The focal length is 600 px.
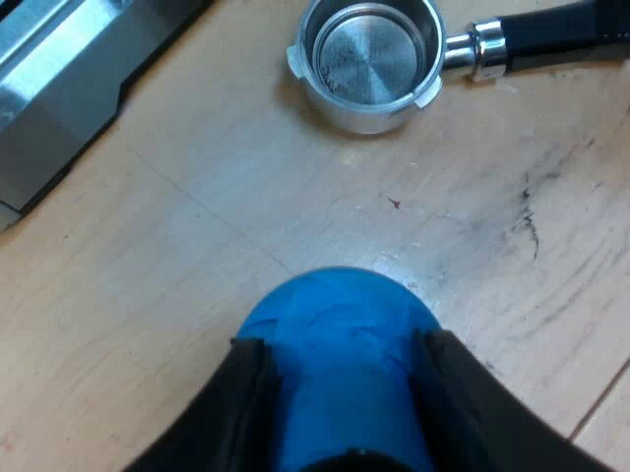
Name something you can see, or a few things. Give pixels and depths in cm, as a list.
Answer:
- metal holder (369, 59): 25.7 cm
- blue tamper (340, 344): 11.1 cm

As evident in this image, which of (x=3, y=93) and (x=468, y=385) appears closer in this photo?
(x=468, y=385)

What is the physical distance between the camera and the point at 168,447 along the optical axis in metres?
0.079

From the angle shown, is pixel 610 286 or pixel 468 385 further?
pixel 610 286

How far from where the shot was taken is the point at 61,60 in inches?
8.47

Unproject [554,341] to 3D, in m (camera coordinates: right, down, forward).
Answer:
(0.101, 0.040, 0.262)

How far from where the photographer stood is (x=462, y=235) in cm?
26.8

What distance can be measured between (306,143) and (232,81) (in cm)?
4.4

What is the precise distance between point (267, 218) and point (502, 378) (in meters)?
0.123

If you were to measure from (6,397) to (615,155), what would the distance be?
0.285 m

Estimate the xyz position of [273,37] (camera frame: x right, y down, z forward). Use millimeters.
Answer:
(-23, -99, 278)

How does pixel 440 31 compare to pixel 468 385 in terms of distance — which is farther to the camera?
pixel 440 31

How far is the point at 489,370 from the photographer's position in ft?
0.847

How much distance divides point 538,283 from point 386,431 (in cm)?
20.1

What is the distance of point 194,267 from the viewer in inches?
10.14

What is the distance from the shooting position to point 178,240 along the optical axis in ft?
0.850

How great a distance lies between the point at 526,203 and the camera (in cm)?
27.2

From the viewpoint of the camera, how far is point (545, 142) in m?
0.277
